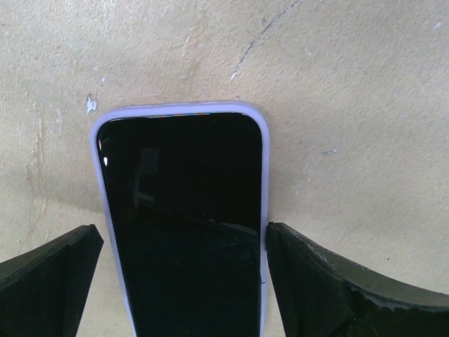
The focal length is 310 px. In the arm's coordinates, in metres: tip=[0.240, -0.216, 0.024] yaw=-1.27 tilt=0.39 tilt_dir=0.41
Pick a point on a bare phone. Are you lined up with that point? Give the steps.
Bare phone: pixel (180, 153)
Going straight down, the gripper lands at: (183, 226)
Offset right in the picture ≈ -0.001 m
Offset up in the picture ≈ 0.037 m
Picture right, in the arm's axes = (cos(yaw), sin(yaw)) = (cos(-1.27), sin(-1.27)) = (0.296, -0.955)
Picture up, in the arm's axes = (-sin(yaw), cos(yaw)) = (0.955, 0.296)
Move = offset right × picture right + offset up × picture up = -0.001 × (0.296, -0.955) + 0.037 × (0.955, 0.296) = (0.035, 0.012) m
Target = tip + move = (0.240, -0.216) + (0.035, 0.012) = (0.275, -0.204) m
Distance to move = √(0.035² + 0.012²) = 0.037 m
Lined up (within 0.02 m)? 0.037 ≥ 0.02, so no
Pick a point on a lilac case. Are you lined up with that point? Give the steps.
Lilac case: pixel (244, 108)
Going straight down, the gripper lands at: (183, 226)
Offset right in the picture ≈ 0.027 m
Offset up in the picture ≈ 0.056 m
Picture right, in the arm's axes = (cos(yaw), sin(yaw)) = (cos(-1.27), sin(-1.27)) = (0.296, -0.955)
Picture up, in the arm's axes = (-sin(yaw), cos(yaw)) = (0.955, 0.296)
Move = offset right × picture right + offset up × picture up = 0.027 × (0.296, -0.955) + 0.056 × (0.955, 0.296) = (0.061, -0.009) m
Target = tip + move = (0.240, -0.216) + (0.061, -0.009) = (0.301, -0.225) m
Distance to move = √(0.061² + (-0.009)²) = 0.062 m
Lined up (within 0.02 m)? 0.062 ≥ 0.02, so no
